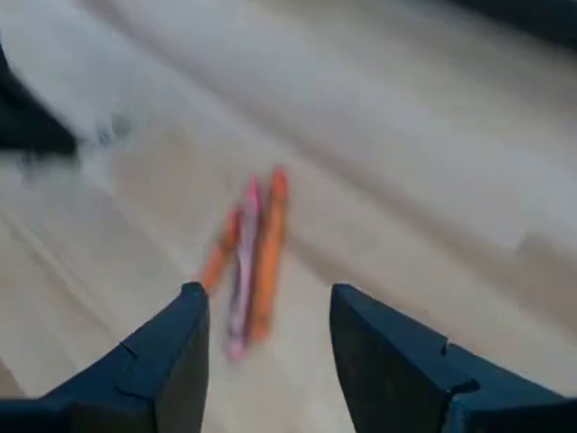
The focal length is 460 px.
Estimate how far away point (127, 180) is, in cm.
28.5
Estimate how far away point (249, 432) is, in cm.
22.5
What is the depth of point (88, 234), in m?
0.291
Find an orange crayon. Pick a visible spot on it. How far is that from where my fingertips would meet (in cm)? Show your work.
Where the fingertips would meet: at (278, 303), depth ≈ 10.9 cm
Orange crayon: at (270, 245), depth ≈ 23.3 cm
Forward = object depth - fingertip depth = 23.3 - 10.9 = 12.4 cm
Right of the fingertips ≈ 0.8 cm
Down from the fingertips ≈ -0.8 cm
Distance = √(forward² + right² + down²) = √(12.4² + 0.8² + (-0.8)²) = 12.5 cm
